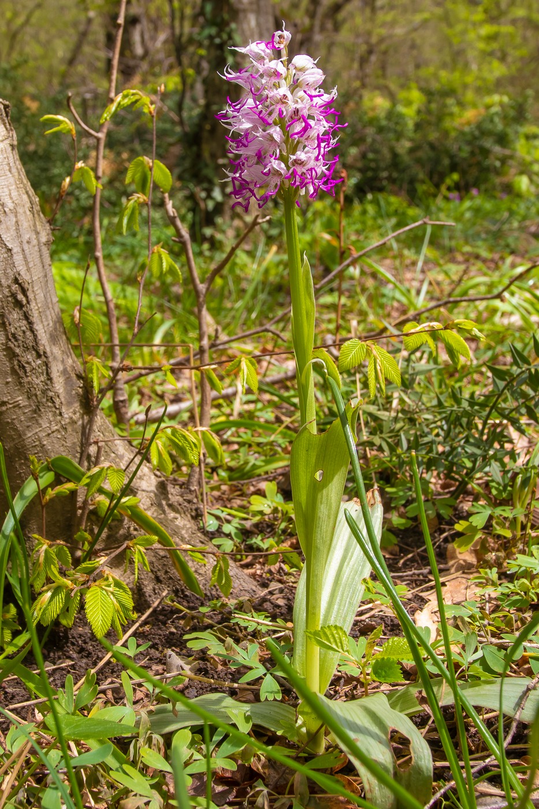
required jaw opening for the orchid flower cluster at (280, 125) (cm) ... 5.5
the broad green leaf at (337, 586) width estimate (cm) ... 3.6
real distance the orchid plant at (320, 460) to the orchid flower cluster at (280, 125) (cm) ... 16.6
